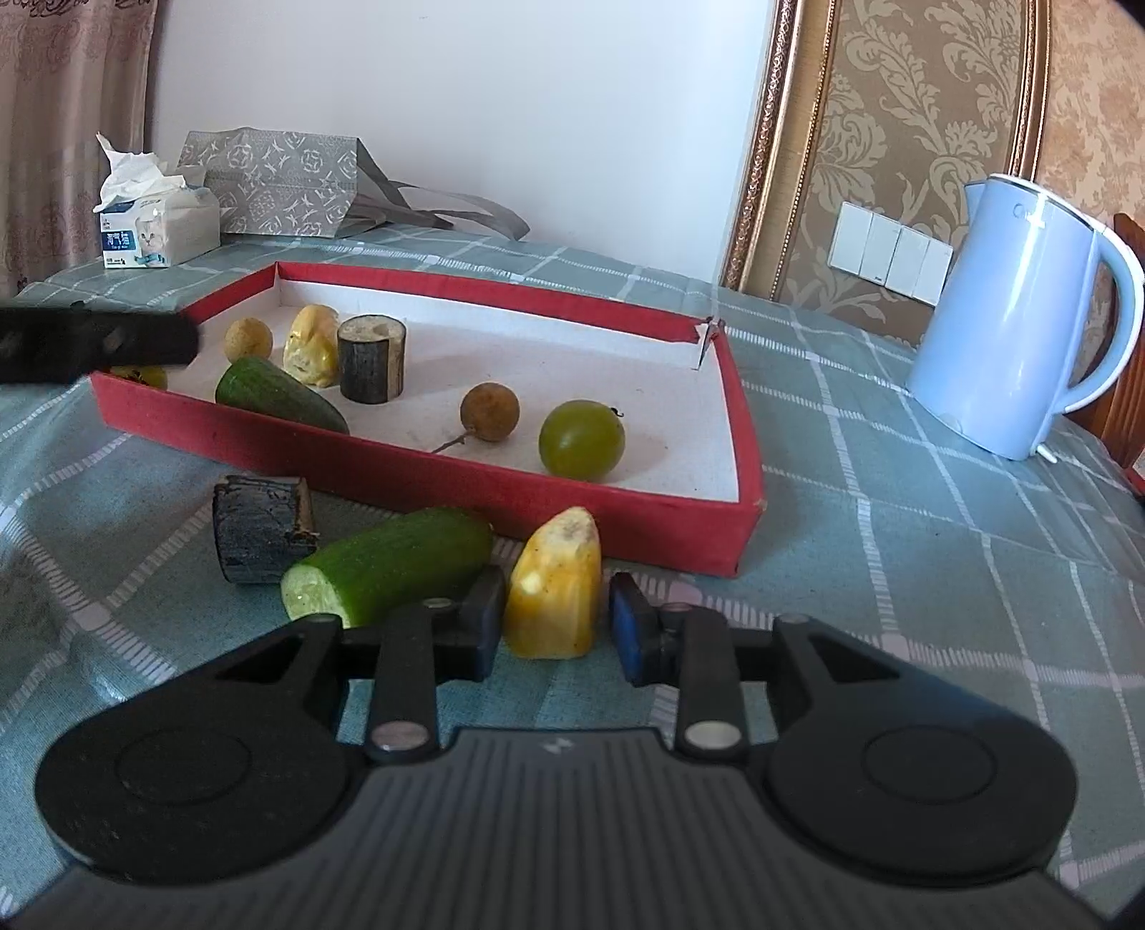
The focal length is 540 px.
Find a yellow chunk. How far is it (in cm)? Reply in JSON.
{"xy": [555, 594], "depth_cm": 12.3}
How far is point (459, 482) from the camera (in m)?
0.180
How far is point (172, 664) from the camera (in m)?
0.124
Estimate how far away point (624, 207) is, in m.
0.719
